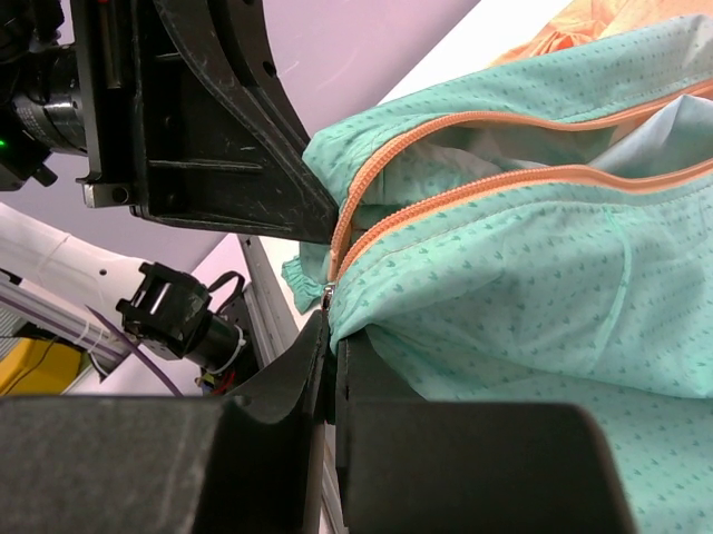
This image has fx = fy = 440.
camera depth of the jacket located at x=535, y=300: 16 cm
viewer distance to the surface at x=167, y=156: 17 cm
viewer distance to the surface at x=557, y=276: 16 cm
